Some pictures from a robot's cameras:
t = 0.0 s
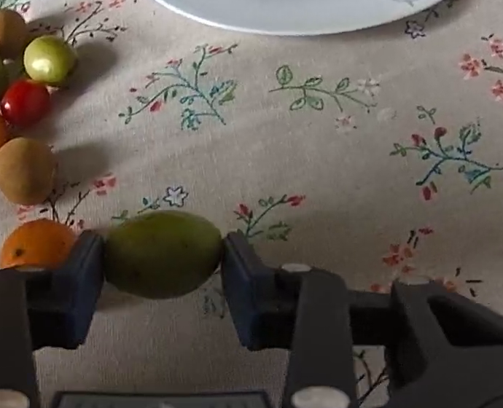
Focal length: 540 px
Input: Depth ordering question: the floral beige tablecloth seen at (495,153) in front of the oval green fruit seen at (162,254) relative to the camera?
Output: no
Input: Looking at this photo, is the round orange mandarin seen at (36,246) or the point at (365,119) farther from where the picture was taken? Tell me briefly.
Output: The farther one is the point at (365,119).
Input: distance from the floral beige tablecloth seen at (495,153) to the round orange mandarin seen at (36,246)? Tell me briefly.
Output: That's roughly 170 millimetres.
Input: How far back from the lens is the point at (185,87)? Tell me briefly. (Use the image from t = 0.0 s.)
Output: Close to 230 millimetres.
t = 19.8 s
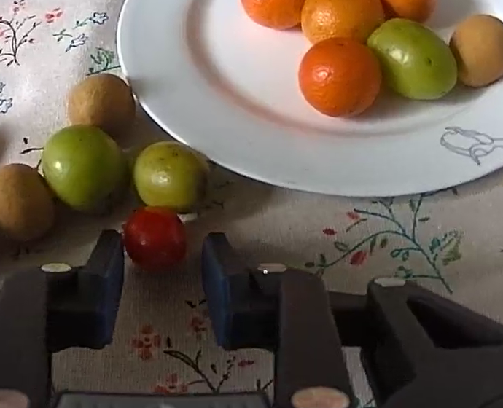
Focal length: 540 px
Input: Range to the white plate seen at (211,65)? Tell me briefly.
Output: It's about 222 millimetres away.
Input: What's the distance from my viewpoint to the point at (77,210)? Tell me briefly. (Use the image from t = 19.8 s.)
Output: I'd estimate 185 millimetres.
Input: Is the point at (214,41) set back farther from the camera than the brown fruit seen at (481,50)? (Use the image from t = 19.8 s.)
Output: yes
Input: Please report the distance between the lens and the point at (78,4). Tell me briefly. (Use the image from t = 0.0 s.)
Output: Approximately 276 millimetres.
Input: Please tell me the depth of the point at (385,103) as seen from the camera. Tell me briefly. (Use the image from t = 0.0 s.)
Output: It's 213 millimetres away.
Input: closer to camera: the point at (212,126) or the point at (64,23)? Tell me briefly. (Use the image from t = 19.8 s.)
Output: Going with the point at (212,126).
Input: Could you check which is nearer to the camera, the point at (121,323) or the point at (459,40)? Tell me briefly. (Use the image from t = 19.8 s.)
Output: The nearer one is the point at (121,323).
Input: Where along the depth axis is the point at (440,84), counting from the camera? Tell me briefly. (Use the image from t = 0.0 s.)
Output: It's about 213 millimetres away.
